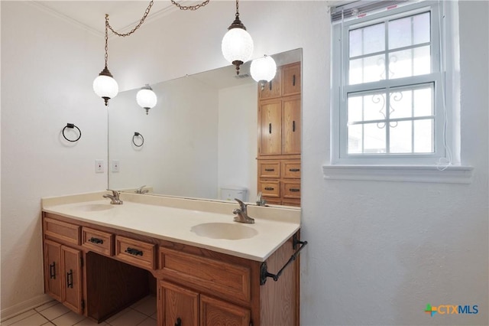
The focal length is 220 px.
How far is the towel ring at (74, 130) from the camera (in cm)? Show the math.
Endpoints: (61, 132), (81, 132)
Physical size ~ 18.4 cm
Size in pixels = 81 - 61 = 20 px
Depth = focal length * physical size / size in pixels = 220 * 18.4 / 20 = 202.4 cm
